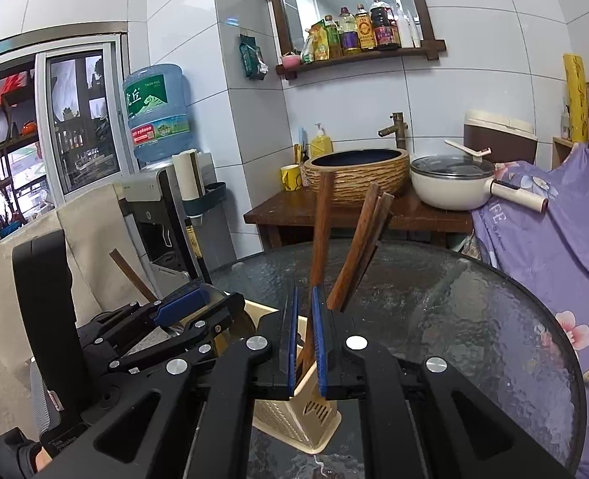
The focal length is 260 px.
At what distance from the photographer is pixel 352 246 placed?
0.514ft

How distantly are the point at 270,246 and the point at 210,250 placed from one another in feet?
0.844

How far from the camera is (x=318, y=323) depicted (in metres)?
0.091

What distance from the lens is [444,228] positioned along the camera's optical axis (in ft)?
2.141

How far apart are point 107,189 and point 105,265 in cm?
33.3

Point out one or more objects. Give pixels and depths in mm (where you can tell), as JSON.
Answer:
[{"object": "holder", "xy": [299, 416], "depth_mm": 162}, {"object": "wooden handle", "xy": [320, 239]}]

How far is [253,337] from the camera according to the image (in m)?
0.082

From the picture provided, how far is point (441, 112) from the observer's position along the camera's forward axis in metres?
0.863

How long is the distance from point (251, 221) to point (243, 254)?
0.848ft

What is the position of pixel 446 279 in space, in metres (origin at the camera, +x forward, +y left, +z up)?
(0.428, -0.284, -0.079)

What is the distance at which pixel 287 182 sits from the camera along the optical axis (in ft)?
3.791

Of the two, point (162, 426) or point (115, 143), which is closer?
point (162, 426)

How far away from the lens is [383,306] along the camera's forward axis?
411mm

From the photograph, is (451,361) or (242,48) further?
(242,48)

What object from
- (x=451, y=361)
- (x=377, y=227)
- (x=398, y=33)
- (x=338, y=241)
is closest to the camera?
(x=377, y=227)

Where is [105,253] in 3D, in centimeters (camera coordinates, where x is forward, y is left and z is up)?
(91.7, 82.6, -7.4)

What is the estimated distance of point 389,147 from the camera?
1.043 m

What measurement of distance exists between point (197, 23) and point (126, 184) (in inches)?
29.15
